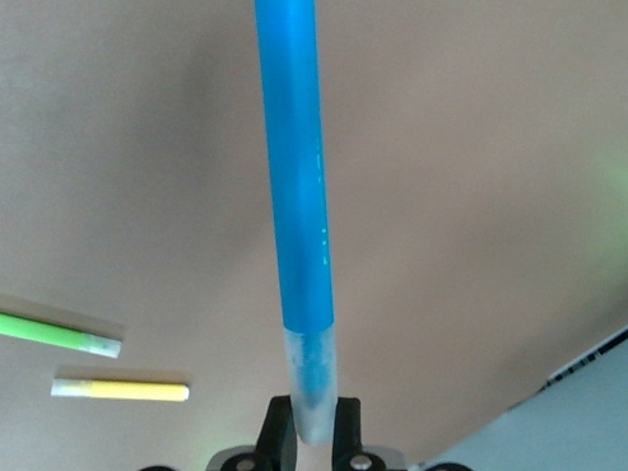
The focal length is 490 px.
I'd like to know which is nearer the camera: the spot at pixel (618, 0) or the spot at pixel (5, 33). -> spot at pixel (5, 33)
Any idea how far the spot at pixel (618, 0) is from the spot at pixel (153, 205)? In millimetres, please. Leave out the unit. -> 360
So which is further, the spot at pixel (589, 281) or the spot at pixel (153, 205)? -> spot at pixel (589, 281)
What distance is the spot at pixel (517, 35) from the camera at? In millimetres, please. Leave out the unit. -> 330
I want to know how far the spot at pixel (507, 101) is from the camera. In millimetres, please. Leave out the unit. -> 367
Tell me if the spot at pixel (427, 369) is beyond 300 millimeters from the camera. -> yes
